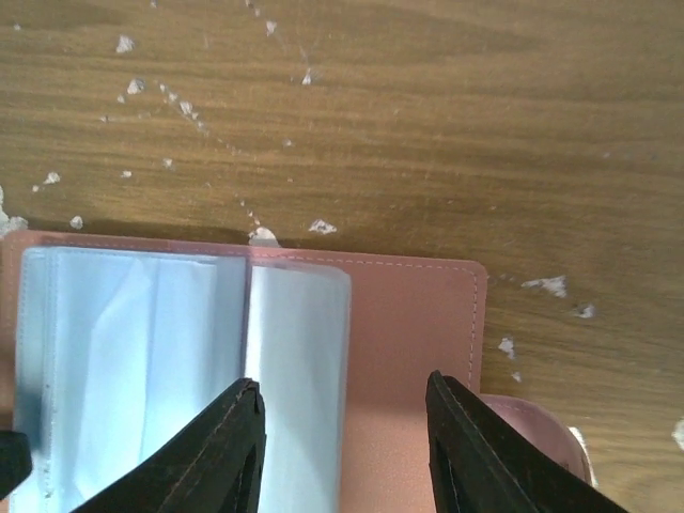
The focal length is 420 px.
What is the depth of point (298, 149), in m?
0.14
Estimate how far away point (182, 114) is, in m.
0.14
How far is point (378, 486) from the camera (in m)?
0.13
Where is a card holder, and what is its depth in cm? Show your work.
Pixel: (131, 337)
Edge pixels: (16, 378), (343, 390)
Apparent size = sqrt((343 - 16)^2 + (390 - 378)^2) = 327 px
Physical size: about 11.2 cm
Depth = focal length * physical size / apparent size = 420 * 11.2 / 327 = 14.4 cm
